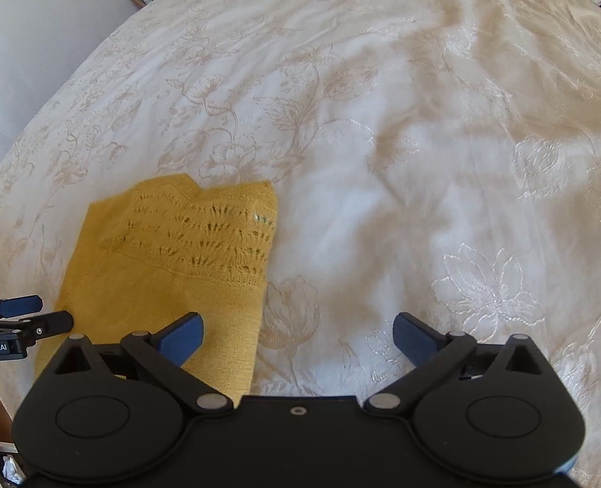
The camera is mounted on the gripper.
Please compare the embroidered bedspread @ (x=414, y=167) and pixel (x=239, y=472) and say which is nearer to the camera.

pixel (x=239, y=472)

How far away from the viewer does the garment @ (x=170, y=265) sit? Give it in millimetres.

171

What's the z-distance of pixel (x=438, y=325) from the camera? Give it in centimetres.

13.9

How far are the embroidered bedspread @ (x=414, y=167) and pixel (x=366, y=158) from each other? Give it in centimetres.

3.5

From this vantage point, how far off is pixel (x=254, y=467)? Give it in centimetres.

3.9

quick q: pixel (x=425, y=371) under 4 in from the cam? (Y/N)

Y

